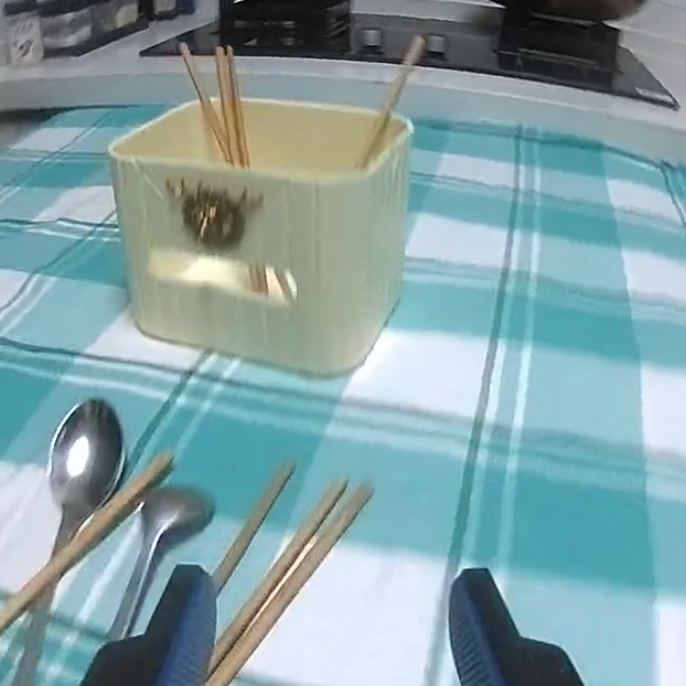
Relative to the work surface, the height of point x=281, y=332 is 2.5 centimetres.
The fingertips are 13.6 centimetres off the work surface.
